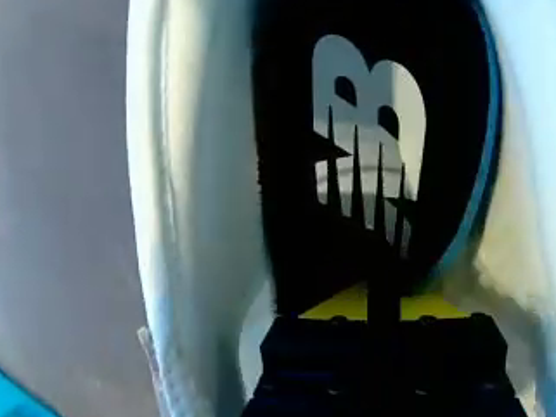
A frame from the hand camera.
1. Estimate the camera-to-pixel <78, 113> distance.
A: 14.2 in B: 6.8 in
B
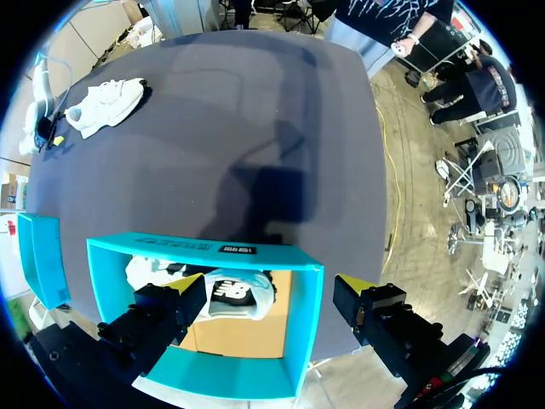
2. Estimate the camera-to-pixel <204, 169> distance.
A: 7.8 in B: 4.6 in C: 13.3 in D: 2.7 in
C
